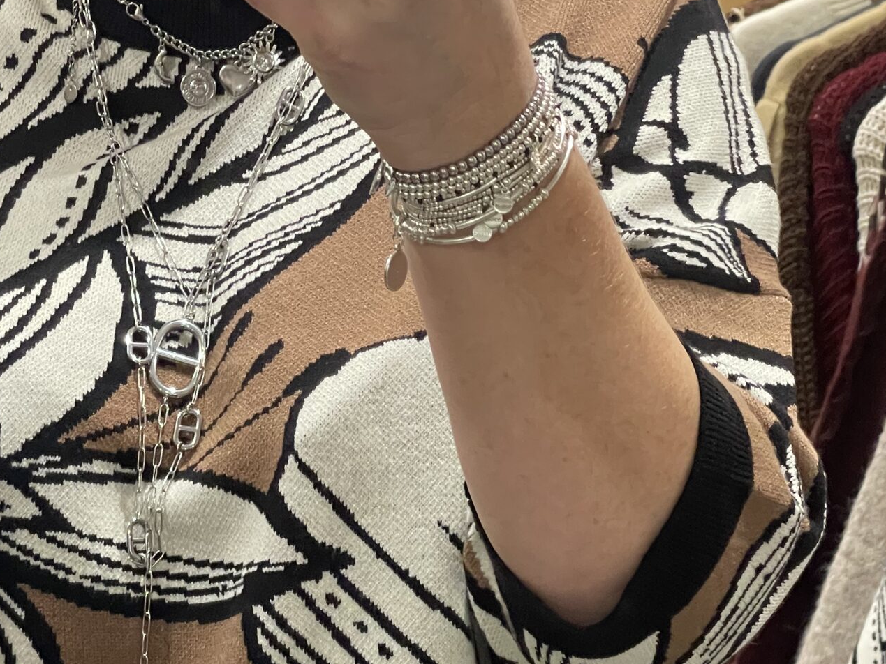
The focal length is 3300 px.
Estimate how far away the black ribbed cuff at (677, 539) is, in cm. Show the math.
Edges: (516, 637), (743, 425)
Real size ~ 12.8 cm
Apparent size = sqrt((743 - 516)**2 + (637 - 425)**2) = 311 px
Depth = focal length * real size / apparent size = 3300 * 12.8 / 311 = 135.8 cm
